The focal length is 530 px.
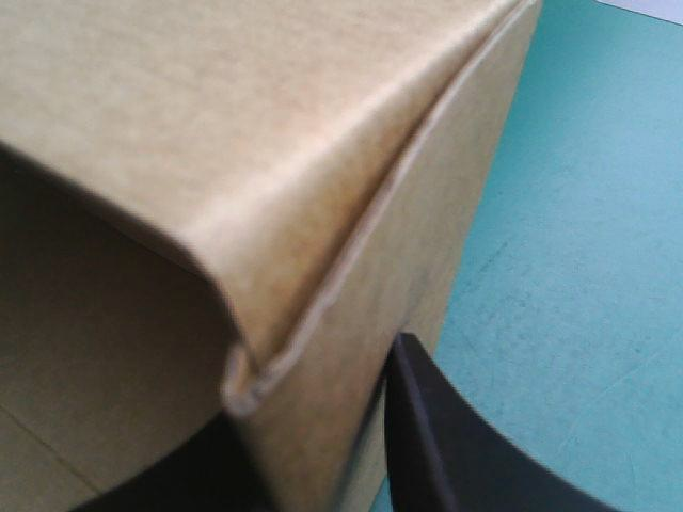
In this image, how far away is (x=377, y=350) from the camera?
0.099 metres

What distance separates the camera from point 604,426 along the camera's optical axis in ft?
0.740

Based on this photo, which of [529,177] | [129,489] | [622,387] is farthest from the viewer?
[529,177]

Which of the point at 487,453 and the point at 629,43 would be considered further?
the point at 629,43

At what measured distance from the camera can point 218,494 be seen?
0.202ft

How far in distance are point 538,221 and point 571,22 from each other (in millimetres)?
235

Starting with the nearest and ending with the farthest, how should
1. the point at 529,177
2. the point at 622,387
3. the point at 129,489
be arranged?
the point at 129,489
the point at 622,387
the point at 529,177

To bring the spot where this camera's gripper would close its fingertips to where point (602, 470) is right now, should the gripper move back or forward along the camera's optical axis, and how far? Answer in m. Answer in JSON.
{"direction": "forward", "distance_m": 0.092}

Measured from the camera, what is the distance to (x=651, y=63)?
40.4 cm

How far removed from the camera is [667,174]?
32.3cm

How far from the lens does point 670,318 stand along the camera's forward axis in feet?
0.845

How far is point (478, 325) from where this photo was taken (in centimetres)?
25.9

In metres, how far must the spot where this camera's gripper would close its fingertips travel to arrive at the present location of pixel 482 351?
0.145

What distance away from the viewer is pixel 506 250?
0.948 feet

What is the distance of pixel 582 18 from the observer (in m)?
0.450

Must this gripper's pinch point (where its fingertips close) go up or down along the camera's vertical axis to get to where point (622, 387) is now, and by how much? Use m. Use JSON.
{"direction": "down", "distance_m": 0.037}

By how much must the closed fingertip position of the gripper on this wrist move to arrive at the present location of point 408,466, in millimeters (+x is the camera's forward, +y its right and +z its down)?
(-35, 10, 7)

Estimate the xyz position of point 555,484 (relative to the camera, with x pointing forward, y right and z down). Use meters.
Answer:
(0.066, 0.027, 0.032)

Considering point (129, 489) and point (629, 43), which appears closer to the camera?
point (129, 489)

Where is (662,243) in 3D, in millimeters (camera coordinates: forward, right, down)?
(288, 174, 7)

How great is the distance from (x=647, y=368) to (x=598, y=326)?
0.087 ft

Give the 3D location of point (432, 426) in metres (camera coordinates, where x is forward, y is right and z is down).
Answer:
(0.081, 0.014, 0.030)

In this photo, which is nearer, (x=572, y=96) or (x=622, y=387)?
(x=622, y=387)

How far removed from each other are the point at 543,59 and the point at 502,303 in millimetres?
236

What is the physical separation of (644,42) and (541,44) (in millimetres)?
81

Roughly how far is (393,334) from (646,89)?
0.365 metres

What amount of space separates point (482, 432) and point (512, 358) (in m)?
0.179
